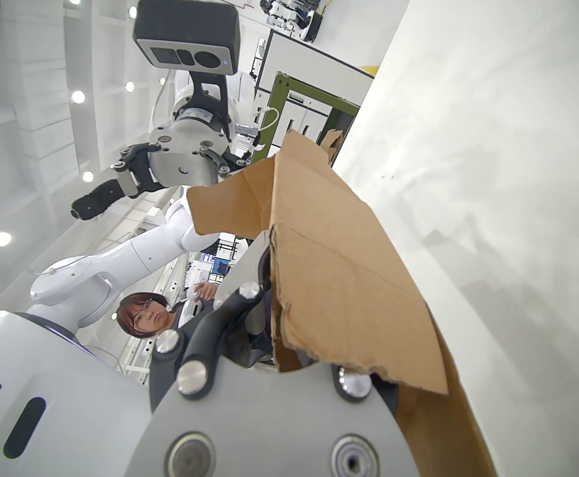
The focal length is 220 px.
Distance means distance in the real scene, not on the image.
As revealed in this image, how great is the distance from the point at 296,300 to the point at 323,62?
4.902 feet

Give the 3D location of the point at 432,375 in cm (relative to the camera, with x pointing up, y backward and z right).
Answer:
(-4.9, -6.9, 5.1)

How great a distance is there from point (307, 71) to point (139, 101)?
5.570 metres

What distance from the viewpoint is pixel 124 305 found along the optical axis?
0.922 meters

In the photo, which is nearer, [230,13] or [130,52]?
[230,13]

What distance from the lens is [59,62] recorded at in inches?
123.88

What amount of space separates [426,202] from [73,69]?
581.8 cm

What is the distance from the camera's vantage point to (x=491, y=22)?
185 mm

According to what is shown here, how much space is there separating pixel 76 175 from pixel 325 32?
5255 millimetres

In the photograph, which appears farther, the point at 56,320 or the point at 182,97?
the point at 56,320

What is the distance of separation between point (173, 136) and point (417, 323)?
9.24 inches

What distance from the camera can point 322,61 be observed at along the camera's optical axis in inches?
46.01

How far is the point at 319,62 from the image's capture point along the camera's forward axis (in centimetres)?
117.3

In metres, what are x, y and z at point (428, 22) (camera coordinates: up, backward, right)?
(0.304, -0.278, 0.212)

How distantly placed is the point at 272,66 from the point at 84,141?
4.848 metres

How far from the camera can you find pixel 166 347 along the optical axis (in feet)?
0.227

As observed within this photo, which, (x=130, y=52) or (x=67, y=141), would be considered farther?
(x=130, y=52)

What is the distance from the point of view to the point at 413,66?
0.985 feet

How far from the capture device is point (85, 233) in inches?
170.78

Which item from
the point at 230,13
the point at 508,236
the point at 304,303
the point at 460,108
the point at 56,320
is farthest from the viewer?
the point at 56,320

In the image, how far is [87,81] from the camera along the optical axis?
359.1 centimetres

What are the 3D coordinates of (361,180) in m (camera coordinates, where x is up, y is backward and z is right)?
(0.092, -0.386, 0.141)

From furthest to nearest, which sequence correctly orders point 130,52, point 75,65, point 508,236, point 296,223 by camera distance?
point 130,52
point 75,65
point 508,236
point 296,223
